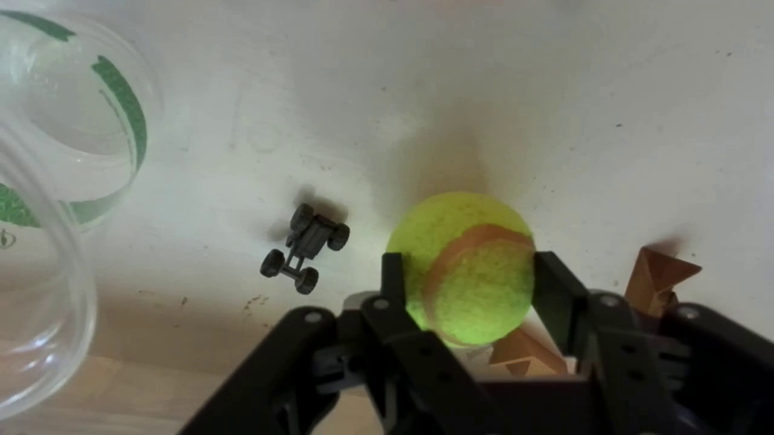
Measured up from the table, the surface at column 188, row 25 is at 0.0 centimeters.
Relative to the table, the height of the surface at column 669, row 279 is 1.8 centimeters.
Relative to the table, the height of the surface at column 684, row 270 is 1.8 centimeters.
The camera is 17.7 centimeters above the table.
